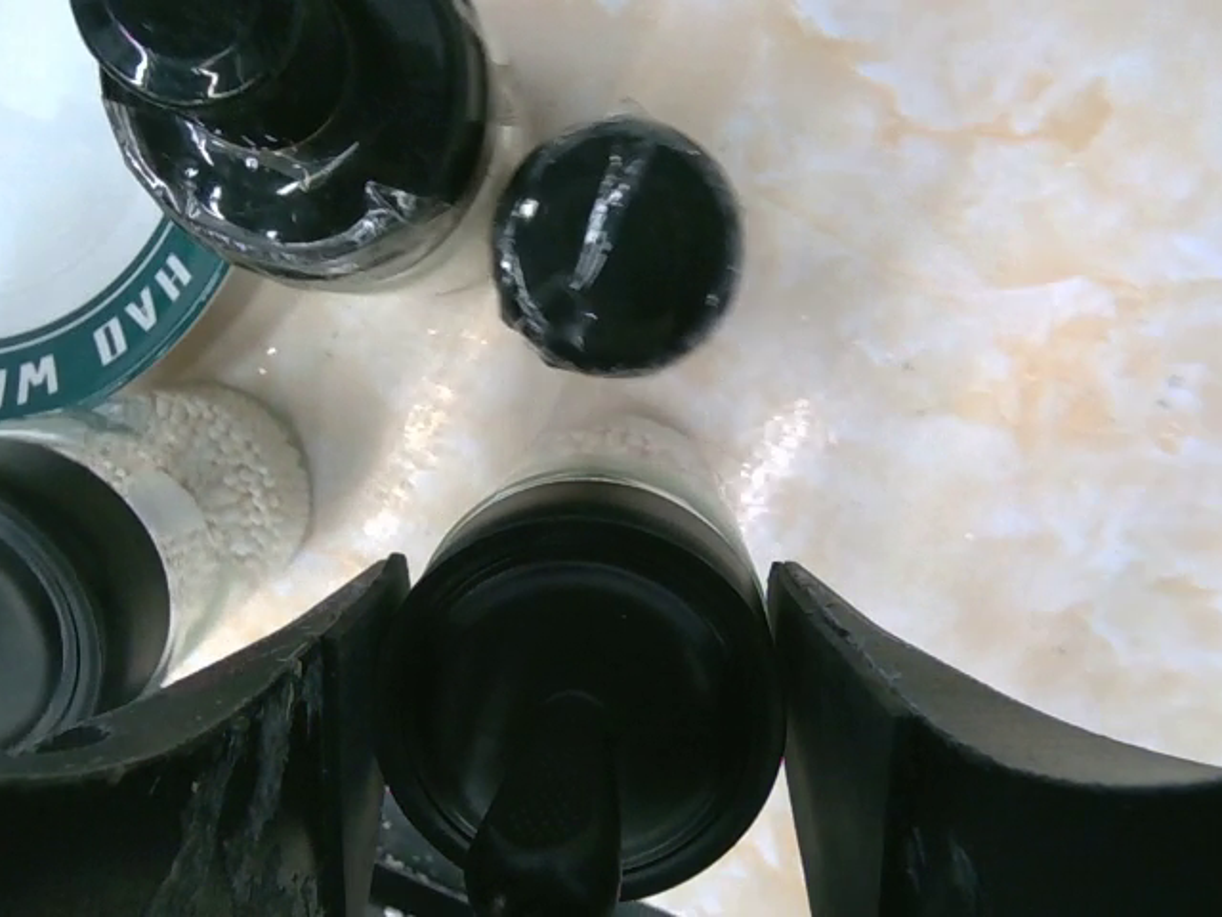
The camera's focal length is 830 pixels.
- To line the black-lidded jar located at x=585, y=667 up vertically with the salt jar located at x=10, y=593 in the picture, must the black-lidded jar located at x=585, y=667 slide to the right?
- No
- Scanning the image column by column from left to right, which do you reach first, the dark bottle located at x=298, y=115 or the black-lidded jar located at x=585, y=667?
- The dark bottle
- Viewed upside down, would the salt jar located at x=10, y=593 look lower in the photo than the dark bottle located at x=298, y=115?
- No
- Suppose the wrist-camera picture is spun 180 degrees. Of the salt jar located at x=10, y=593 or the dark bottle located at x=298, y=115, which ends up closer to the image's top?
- The salt jar
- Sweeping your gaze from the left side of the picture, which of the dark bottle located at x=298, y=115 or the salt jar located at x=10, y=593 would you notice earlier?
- The salt jar
